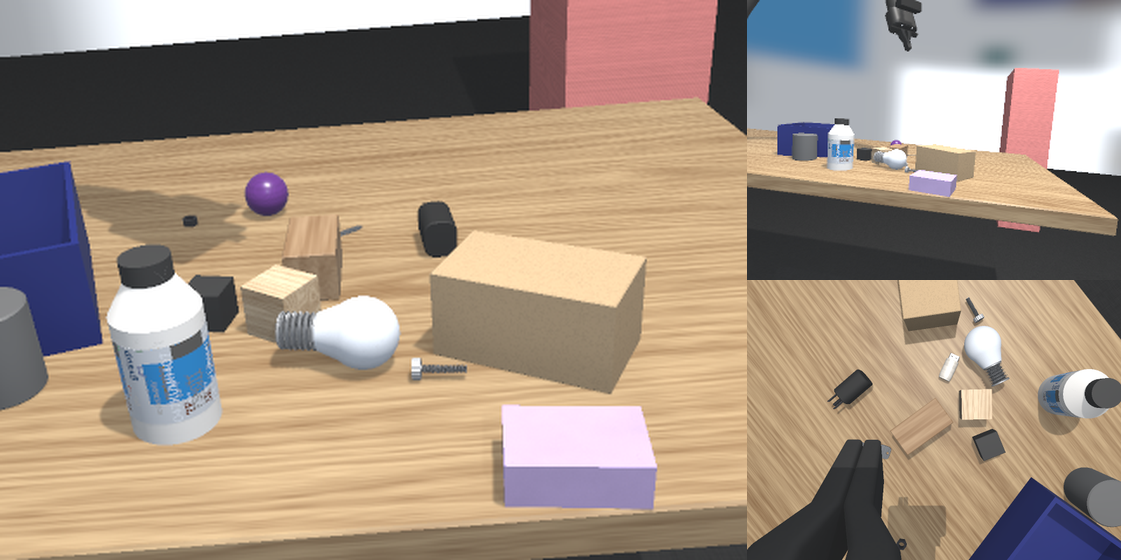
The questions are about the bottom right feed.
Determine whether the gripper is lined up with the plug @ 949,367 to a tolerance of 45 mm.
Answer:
no
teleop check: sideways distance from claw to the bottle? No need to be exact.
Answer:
182 mm right
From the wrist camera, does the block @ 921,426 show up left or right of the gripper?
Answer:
right
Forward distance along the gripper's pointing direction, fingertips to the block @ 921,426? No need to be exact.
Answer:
235 mm
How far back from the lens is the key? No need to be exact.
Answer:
399 mm
